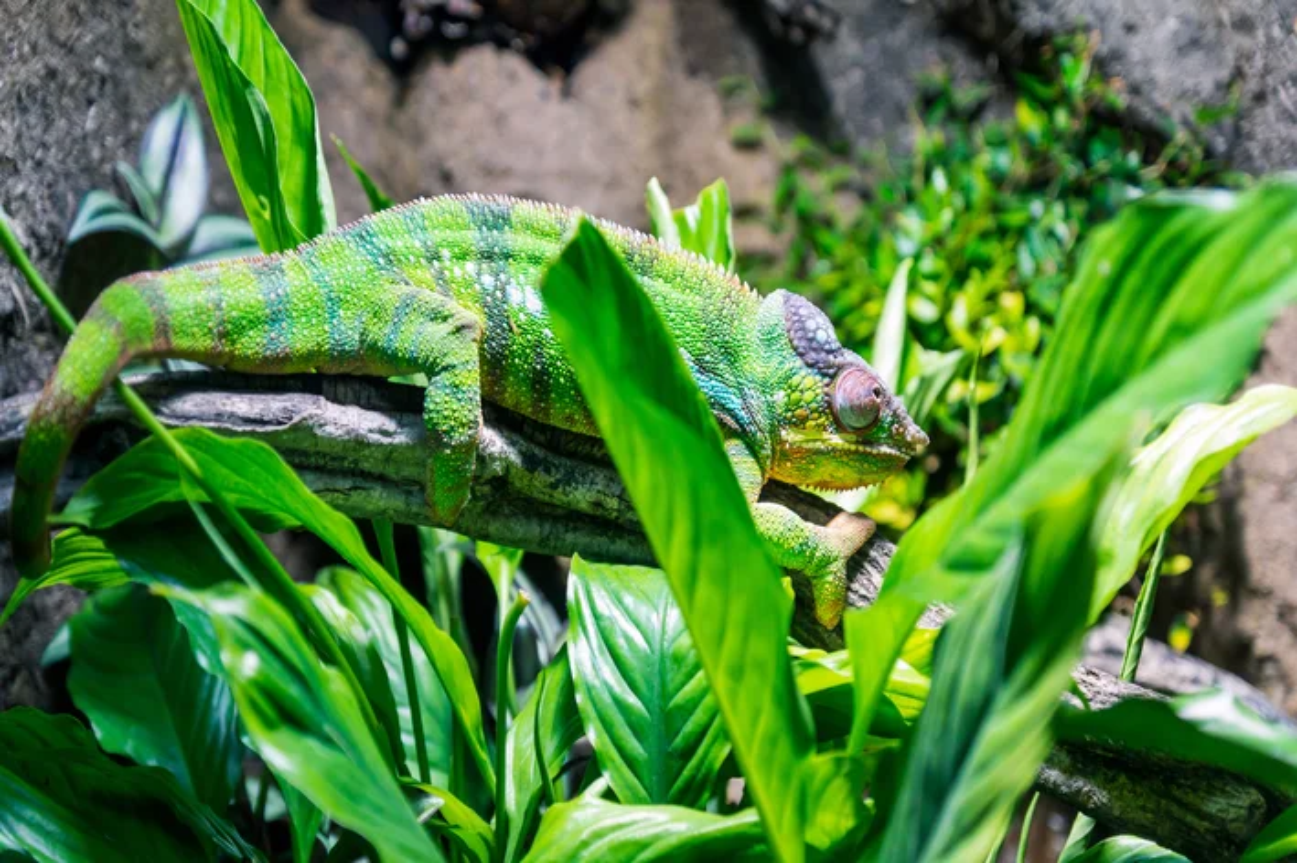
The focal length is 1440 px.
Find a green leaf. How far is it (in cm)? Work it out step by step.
Location: (277, 509)
Opposite edges: (134, 447), (478, 703)
Apparent size = sqrt((478 - 134)^2 + (703 - 447)^2) = 429 px
Real size ≈ 7.9 cm
Depth = focal length * real size / apparent size = 1440 * 7.9 / 429 = 26.5 cm
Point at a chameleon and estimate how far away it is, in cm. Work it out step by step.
Location: (494, 357)
Opposite edges: (85, 320), (897, 401)
Apparent size = sqrt((897 - 85)^2 + (401 - 320)^2) = 816 px
Real size ≈ 18.2 cm
Depth = focal length * real size / apparent size = 1440 * 18.2 / 816 = 32.1 cm
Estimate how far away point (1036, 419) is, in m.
0.205
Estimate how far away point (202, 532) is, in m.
0.284
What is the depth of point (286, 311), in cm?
30.1
